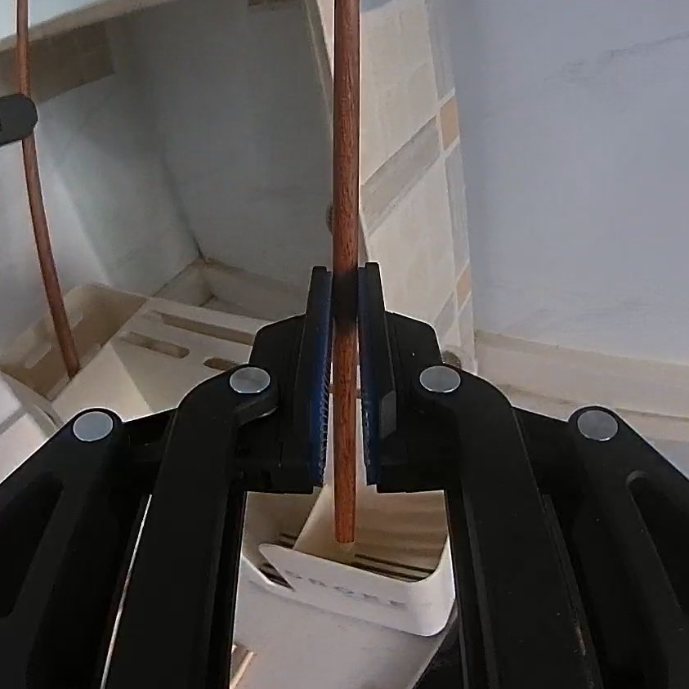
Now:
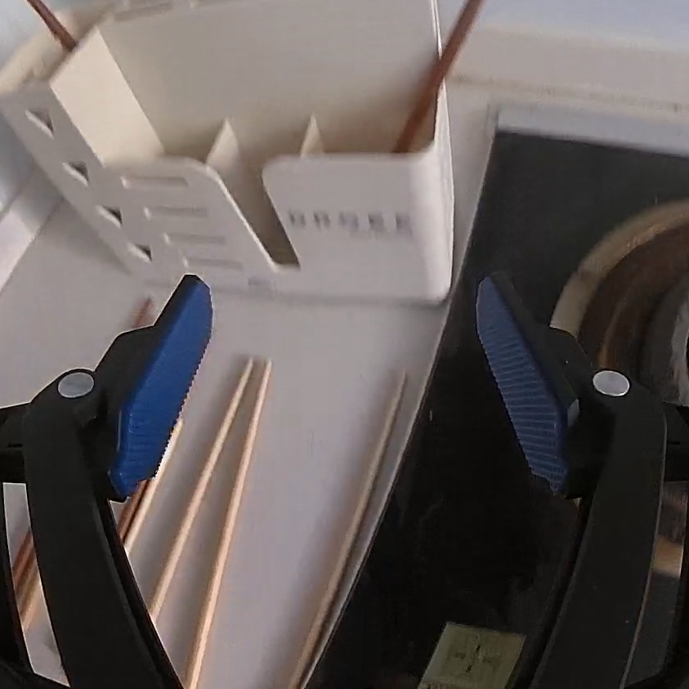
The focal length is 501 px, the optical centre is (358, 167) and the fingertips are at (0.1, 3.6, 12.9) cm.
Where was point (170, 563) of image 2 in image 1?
out of view
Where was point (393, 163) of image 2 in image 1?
[390, 579]
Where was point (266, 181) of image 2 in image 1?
[263, 551]
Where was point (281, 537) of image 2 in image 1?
out of view
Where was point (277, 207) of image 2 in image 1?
[273, 564]
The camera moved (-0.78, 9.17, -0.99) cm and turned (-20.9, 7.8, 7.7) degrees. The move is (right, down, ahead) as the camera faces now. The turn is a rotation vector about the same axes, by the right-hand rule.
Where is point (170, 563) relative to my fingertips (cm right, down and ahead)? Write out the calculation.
Match in image 1: out of view, so can't triangulate
Depth by eye ≈ 18.1 cm
Right of the camera ≈ -9.6 cm
Down from the camera ≈ 20.2 cm
Offset = (right, down, depth) - fingertips = (-9.6, 20.2, 18.1) - (0.1, 3.6, 12.9) = (-9.7, 16.6, 5.2) cm
Between the fingers? no
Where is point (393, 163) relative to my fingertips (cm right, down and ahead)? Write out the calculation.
Match in image 1: (390, 579)
Lens distortion: too large to triangulate
Depth by eye ≈ 19.2 cm
Right of the camera = (x - centre x) * depth / focal length = (393 - 358) * 19.2 / 501 = 1.3 cm
Down from the camera = (y - centre y) * depth / focal length = (163 - 167) * 19.2 / 501 = -0.2 cm
Offset = (right, down, depth) - fingertips = (1.3, -0.2, 19.2) - (0.1, 3.6, 12.9) = (1.2, -3.8, 6.3) cm
Between the fingers? no
